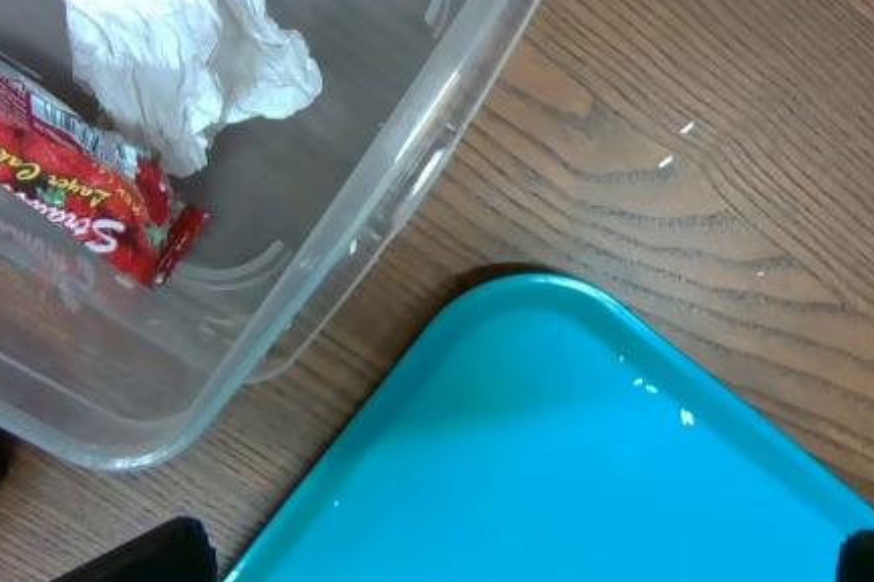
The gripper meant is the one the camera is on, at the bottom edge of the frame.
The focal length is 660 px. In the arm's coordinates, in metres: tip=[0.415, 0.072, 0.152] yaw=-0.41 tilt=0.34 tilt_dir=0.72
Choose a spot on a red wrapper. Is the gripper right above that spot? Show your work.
Red wrapper: pixel (33, 152)
Going straight down, the gripper lands at: (462, 354)
Offset right in the image ≈ -0.127 m
Offset up in the image ≈ 0.068 m
Image right, in the arm's axes = (cos(yaw), sin(yaw)) = (cos(-0.41), sin(-0.41)) = (0.917, -0.399)
Image up, in the arm's axes = (-sin(yaw), cos(yaw)) = (0.399, 0.917)
Move = offset right · image right + offset up · image up = -0.127 · (0.917, -0.399) + 0.068 · (0.399, 0.917) = (-0.089, 0.113) m
New position = tip + move = (0.415, 0.072) + (-0.089, 0.113) = (0.326, 0.185) m
Length of the move = √((-0.089)² + 0.113²) = 0.144 m
Lined up (within 0.02 m)? 0.144 ≥ 0.02, so no
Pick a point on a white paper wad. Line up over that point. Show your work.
White paper wad: pixel (184, 51)
Going straight down, the gripper lands at: (462, 354)
Offset right in the image ≈ -0.078 m
Offset up in the image ≈ 0.095 m
Image right, in the arm's axes = (cos(yaw), sin(yaw)) = (cos(-0.41), sin(-0.41)) = (0.917, -0.399)
Image up, in the arm's axes = (-sin(yaw), cos(yaw)) = (0.399, 0.917)
Move = offset right · image right + offset up · image up = -0.078 · (0.917, -0.399) + 0.095 · (0.399, 0.917) = (-0.034, 0.118) m
New position = tip + move = (0.415, 0.072) + (-0.034, 0.118) = (0.381, 0.190) m
Length of the move = √((-0.034)² + 0.118²) = 0.123 m
Lined up before the move (within 0.02 m)? 0.123 ≥ 0.02, so no
